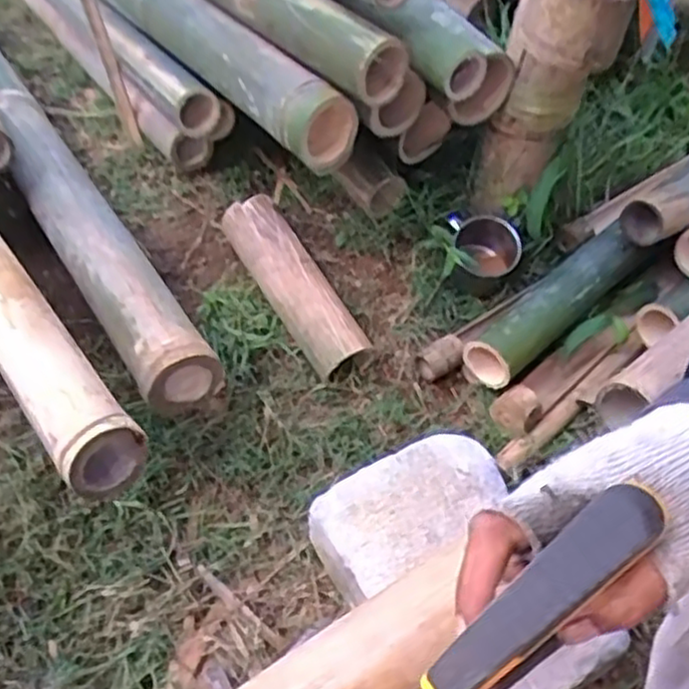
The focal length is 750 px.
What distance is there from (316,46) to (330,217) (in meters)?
0.244

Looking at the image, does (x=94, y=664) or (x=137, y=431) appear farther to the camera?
(x=94, y=664)

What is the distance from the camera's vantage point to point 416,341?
857mm

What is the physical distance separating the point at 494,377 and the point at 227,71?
43.2 centimetres

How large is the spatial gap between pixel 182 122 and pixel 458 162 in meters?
0.319

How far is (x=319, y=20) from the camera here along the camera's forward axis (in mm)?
735

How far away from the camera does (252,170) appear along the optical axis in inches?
37.40

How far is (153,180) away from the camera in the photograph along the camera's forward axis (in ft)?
3.160

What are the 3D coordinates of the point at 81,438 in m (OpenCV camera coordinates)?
(-0.181, 0.065, 0.509)

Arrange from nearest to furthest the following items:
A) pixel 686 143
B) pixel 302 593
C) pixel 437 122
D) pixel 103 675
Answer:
pixel 103 675
pixel 302 593
pixel 437 122
pixel 686 143

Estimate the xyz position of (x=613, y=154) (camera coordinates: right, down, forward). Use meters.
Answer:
(0.374, -0.263, 1.058)

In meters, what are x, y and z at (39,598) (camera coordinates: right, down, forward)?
(-0.280, 0.234, 0.675)

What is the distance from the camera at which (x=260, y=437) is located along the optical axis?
0.787 m

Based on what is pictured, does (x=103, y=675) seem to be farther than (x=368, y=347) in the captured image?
No

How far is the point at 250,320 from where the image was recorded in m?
0.832

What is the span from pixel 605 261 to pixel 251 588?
0.547 metres

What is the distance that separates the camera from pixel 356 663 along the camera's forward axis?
49.3cm

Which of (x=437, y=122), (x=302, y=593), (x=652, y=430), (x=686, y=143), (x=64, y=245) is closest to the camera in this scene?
(x=652, y=430)

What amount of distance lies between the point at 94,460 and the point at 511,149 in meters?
0.582

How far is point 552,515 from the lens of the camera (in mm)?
322

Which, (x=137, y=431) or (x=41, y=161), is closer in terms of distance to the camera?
(x=137, y=431)

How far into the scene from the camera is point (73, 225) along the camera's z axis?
2.561 ft

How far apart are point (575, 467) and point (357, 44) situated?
0.488 metres
